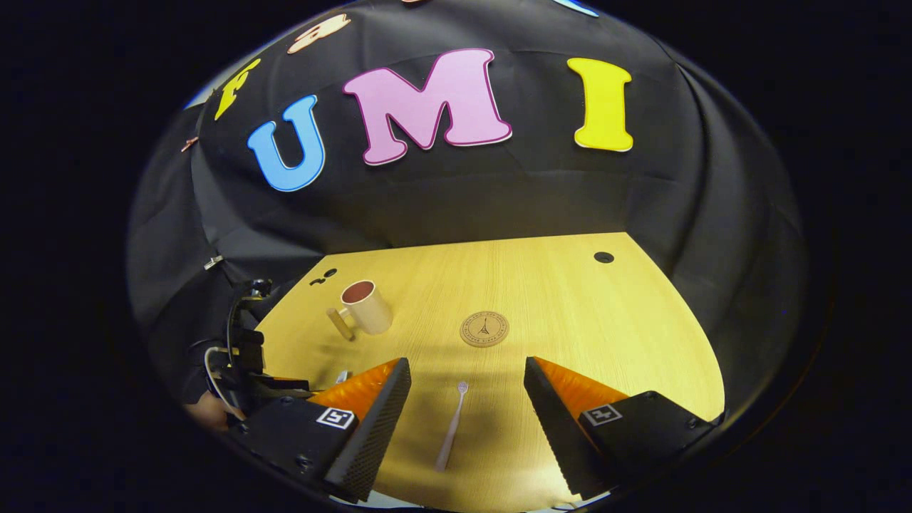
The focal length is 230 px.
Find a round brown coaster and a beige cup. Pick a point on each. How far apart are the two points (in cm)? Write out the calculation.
Round brown coaster: pixel (486, 326), depth ~ 40.9 cm
Beige cup: pixel (359, 308), depth ~ 39.0 cm
Difference across the image ~ 23.8 cm
Depth difference = 40.9 - 39.0 = 1.9 cm
Total distance = sqrt(difference across the image**2 + depth difference**2) = sqrt(23.8**2 + 1.9**2) = 23.9 cm
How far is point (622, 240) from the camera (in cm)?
54.3
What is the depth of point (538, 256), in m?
0.575
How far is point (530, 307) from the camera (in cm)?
43.1
